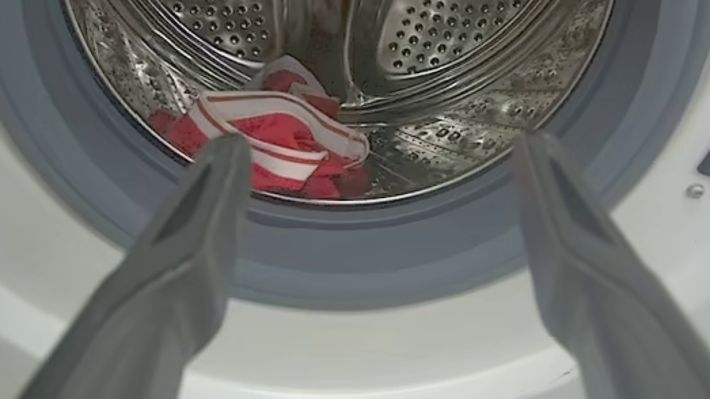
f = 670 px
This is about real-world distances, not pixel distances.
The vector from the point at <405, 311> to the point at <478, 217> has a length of 2.8 inches.
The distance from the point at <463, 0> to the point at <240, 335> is 17.8 inches.
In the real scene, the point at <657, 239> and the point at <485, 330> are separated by 4.6 inches, point to point.
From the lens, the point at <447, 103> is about 29.2 inches away.
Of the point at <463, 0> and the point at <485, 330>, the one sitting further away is the point at <463, 0>.
